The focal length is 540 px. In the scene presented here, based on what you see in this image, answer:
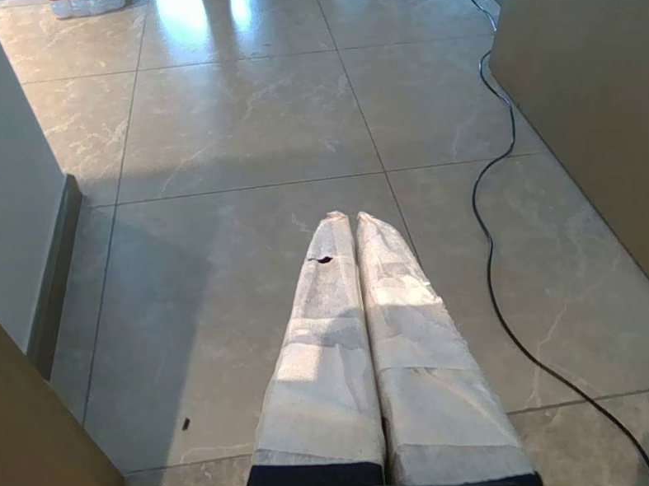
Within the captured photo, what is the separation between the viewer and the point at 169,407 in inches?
32.75

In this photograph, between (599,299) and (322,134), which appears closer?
(599,299)

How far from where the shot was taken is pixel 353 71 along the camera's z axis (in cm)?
157.4

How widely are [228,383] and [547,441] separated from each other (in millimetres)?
491

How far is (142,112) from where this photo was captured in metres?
1.440

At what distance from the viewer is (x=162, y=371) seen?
34.58 inches

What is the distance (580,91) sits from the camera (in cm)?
113.5

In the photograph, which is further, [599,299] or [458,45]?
[458,45]

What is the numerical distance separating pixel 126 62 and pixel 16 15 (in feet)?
2.097

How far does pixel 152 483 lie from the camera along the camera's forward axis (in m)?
0.748

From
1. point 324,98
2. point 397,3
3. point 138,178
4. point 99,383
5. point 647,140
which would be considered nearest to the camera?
point 99,383

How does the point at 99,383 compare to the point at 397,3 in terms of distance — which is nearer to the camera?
the point at 99,383

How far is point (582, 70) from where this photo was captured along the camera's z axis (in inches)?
44.12

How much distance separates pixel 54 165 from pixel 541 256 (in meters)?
0.987

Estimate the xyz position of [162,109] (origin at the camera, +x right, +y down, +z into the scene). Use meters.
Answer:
(-0.434, -0.355, 1.445)

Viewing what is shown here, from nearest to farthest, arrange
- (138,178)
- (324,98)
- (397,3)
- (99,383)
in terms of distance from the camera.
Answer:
(99,383)
(138,178)
(324,98)
(397,3)

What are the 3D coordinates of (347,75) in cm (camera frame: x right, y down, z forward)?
(6.5, -47.6, 155.9)

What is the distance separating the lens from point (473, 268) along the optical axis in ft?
3.389

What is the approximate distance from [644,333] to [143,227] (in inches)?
37.81

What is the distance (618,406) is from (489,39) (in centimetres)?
123.6

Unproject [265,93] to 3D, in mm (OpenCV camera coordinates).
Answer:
(-163, -410, 1499)

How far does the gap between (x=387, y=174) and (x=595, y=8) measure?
507mm

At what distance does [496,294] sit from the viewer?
99.0 cm
